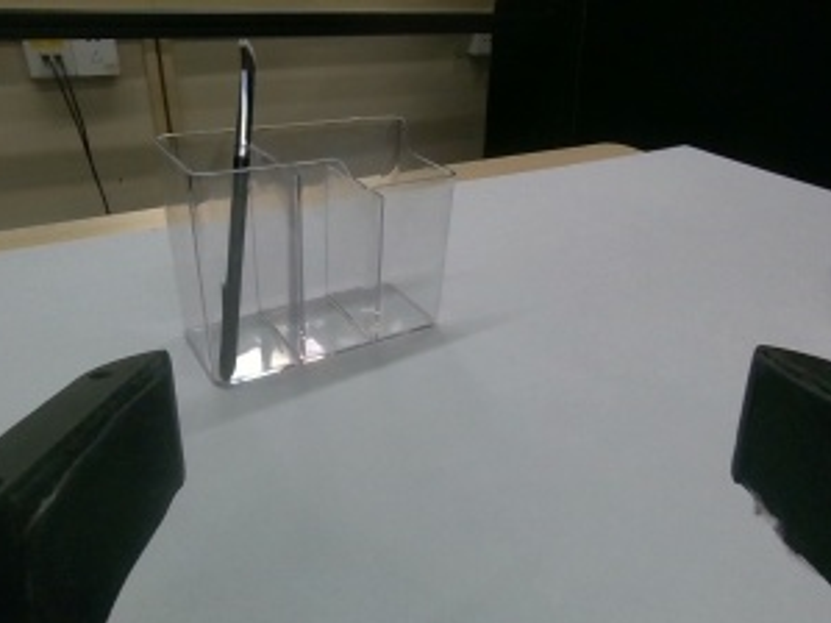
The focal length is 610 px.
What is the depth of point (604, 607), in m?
0.195
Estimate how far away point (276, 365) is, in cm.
28.8
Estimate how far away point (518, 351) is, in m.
0.320
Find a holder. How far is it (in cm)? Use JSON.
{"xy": [351, 196], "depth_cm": 26.3}
